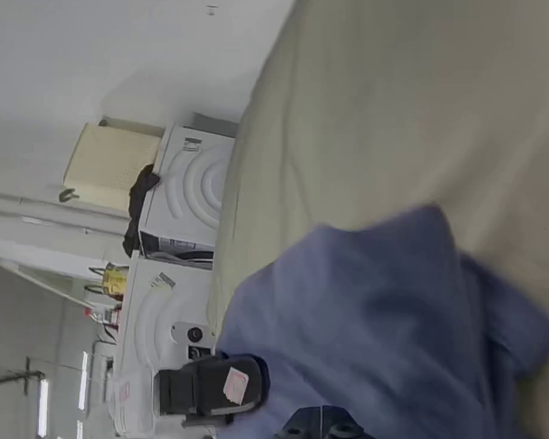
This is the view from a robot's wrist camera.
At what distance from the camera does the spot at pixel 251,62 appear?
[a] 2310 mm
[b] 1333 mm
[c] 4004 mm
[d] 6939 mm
b
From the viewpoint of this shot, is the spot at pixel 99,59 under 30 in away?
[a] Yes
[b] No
b
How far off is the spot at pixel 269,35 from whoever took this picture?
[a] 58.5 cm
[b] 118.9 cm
b
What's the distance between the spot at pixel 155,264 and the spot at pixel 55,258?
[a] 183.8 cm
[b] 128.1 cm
b
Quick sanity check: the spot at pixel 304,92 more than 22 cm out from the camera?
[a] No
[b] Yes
b
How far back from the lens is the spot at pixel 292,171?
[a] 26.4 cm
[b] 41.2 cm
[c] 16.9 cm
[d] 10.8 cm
b
